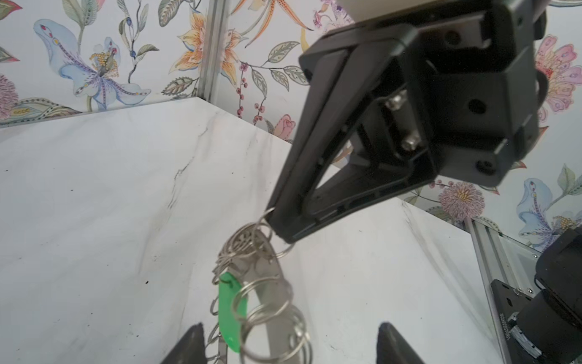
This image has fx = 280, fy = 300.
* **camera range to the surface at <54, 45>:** 17.7 inches.
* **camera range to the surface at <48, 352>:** 8.3 inches.
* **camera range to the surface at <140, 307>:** 10.1 inches.
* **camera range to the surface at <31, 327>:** 8.6 inches.
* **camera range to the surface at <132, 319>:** 9.7 inches.
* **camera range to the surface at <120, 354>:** 8.8 inches.
